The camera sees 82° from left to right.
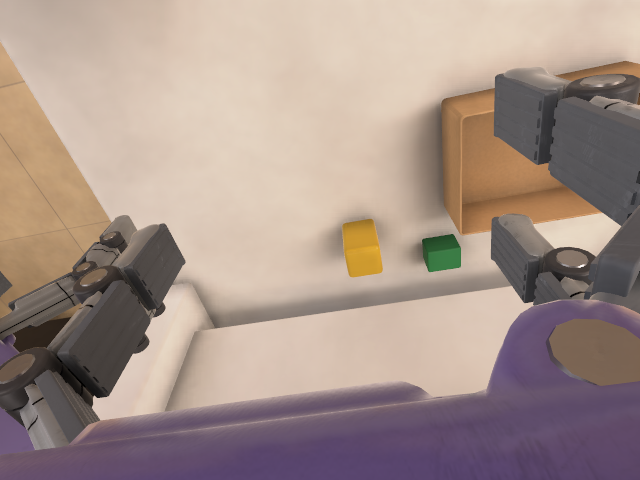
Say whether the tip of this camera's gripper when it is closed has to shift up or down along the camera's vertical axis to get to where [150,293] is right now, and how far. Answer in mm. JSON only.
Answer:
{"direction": "down", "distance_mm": 30}

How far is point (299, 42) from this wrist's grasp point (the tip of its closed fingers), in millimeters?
361

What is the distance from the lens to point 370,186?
0.535 metres

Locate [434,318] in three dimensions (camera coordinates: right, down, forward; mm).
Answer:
(167, 115, 536)

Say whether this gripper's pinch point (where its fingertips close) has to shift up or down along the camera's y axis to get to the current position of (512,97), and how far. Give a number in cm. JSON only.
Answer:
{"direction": "up", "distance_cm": 3.1}

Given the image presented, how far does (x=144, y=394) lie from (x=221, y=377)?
102mm

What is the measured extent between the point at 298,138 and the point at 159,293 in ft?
1.290

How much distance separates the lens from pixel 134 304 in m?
0.123

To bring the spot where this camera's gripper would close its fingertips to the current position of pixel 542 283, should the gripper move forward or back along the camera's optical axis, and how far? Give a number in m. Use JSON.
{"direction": "back", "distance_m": 0.032}

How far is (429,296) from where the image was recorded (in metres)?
0.654

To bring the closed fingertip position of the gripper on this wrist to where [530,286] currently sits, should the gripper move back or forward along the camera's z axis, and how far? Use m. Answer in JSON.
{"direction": "back", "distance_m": 0.019}

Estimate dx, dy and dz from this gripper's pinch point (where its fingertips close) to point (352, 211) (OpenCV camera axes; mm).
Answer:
(47, -32, 412)

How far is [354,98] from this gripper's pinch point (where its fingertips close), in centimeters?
36.4

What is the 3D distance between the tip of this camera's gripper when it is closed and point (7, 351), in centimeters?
20.4

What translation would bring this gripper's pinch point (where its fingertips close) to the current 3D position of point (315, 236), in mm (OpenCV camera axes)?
(-9, 6, 438)

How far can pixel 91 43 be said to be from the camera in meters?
0.434

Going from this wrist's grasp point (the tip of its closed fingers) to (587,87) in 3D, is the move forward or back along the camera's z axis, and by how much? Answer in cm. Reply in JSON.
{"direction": "back", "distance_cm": 6.0}

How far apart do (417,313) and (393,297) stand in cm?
10.7

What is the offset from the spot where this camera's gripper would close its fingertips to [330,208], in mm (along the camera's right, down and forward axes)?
(14, -36, 409)

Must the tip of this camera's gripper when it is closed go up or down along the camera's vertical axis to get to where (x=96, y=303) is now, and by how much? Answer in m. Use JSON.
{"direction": "down", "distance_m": 0.030}
